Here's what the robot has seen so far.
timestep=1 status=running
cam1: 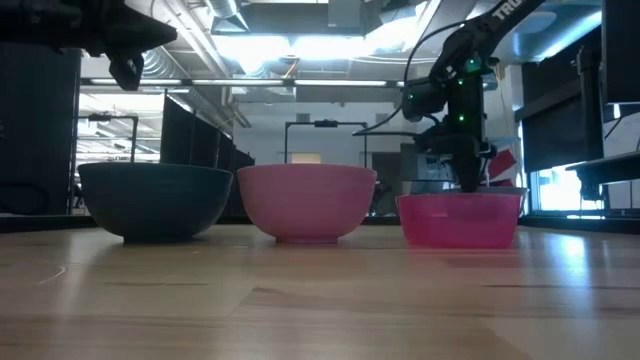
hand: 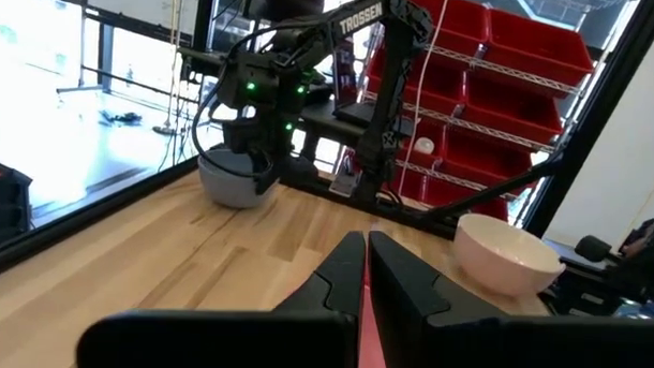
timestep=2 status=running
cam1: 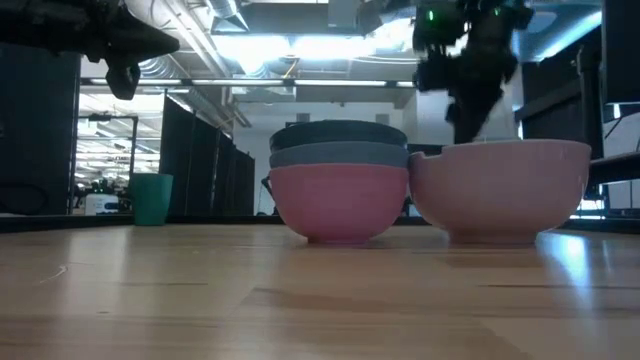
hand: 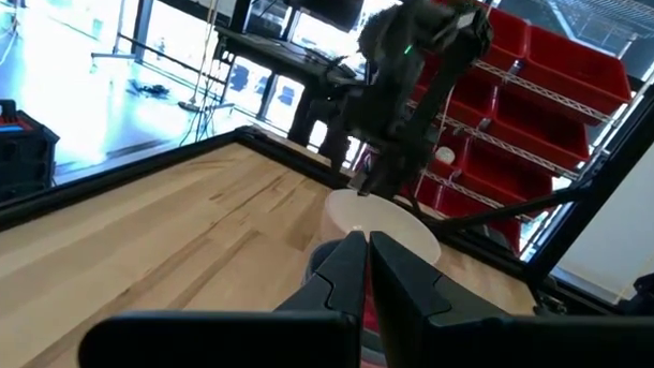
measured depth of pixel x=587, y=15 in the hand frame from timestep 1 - 214.0 centimetres
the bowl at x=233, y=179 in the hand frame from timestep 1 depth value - 58.7 centimetres
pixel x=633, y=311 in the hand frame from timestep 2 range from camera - 74.9 centimetres
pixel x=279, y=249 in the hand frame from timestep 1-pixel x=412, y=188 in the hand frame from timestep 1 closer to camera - Pixel x=279, y=249 in the hand frame from timestep 1
